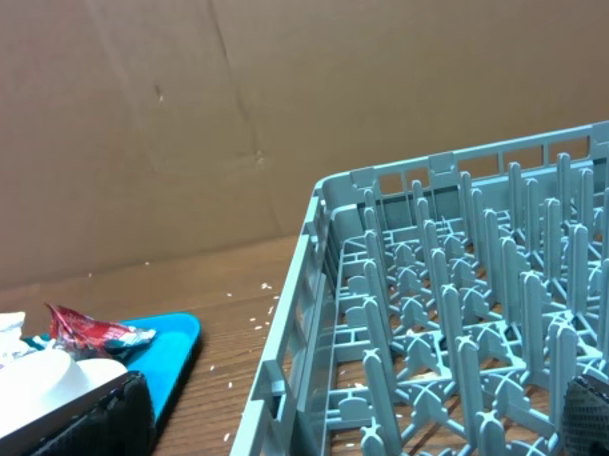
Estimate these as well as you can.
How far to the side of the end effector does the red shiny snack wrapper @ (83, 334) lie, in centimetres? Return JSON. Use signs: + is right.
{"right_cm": -27.7}
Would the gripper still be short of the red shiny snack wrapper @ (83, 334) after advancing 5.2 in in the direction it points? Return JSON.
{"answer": true}
